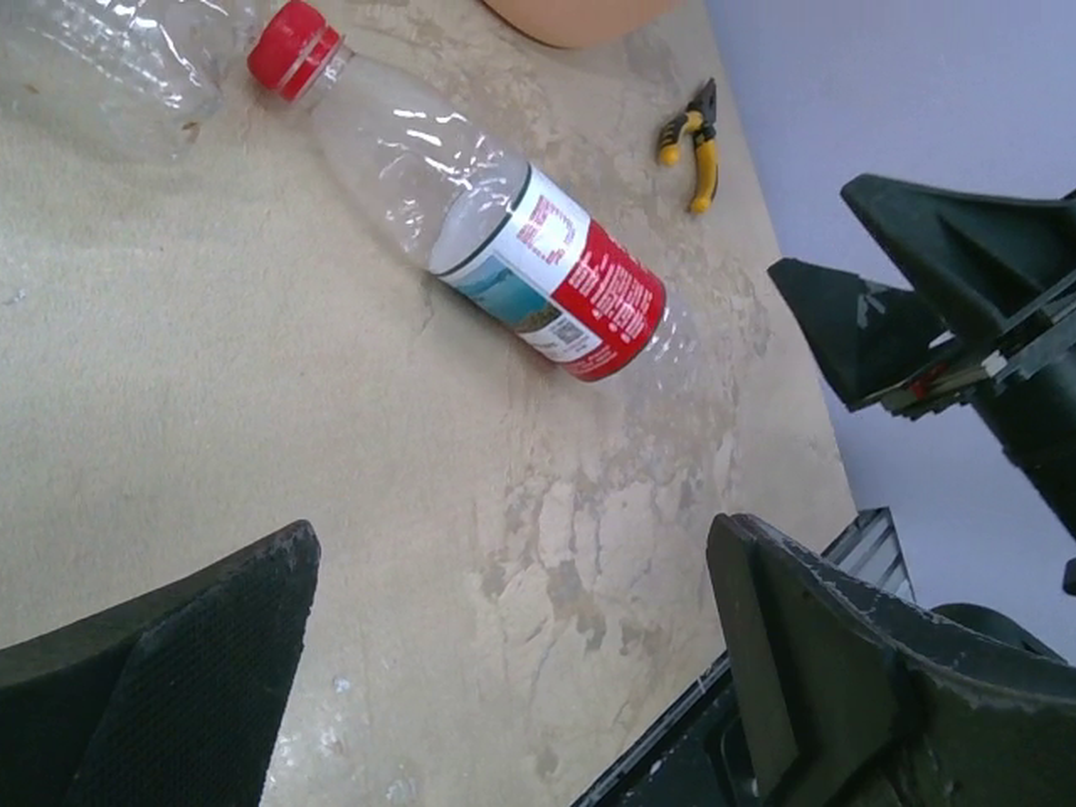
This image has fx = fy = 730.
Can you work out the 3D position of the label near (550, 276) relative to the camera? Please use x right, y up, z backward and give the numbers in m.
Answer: -0.005, 0.054, -0.303
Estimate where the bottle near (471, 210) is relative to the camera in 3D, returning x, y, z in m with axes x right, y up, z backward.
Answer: -0.037, 0.079, -0.292
